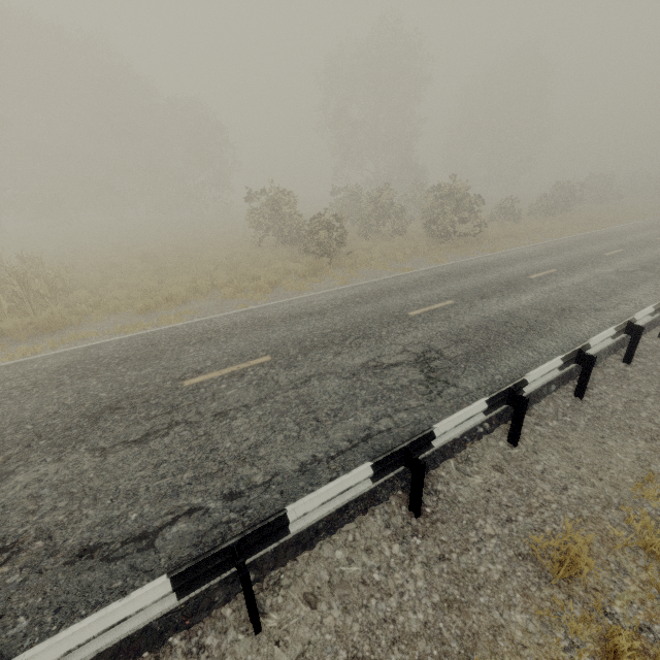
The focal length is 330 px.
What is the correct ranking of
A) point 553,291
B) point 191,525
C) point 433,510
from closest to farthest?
point 191,525 < point 433,510 < point 553,291

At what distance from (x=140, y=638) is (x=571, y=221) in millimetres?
31269

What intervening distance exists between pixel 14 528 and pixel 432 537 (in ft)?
15.5

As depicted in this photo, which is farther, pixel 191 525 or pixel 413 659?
pixel 191 525

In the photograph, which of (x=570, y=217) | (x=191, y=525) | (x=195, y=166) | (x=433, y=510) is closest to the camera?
(x=191, y=525)

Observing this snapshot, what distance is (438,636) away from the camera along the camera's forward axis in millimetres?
2916

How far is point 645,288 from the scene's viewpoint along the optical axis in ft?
34.4

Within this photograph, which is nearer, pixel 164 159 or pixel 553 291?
pixel 553 291

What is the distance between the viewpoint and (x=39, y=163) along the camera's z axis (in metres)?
28.5

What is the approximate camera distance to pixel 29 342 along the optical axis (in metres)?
8.98

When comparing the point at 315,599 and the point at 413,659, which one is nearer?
the point at 413,659

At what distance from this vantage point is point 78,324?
1000cm

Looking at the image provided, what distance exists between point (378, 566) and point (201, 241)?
22274mm

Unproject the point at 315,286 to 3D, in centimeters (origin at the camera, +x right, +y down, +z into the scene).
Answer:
(-58, -170, 1283)

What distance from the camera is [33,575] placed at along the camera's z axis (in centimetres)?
330

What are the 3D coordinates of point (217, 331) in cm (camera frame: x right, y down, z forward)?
(-294, 4, 859)

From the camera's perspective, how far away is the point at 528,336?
768 cm

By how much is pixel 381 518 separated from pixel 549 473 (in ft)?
7.95

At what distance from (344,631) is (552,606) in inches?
76.8

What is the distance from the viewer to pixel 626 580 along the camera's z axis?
3.26 m

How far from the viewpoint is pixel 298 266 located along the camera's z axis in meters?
14.9
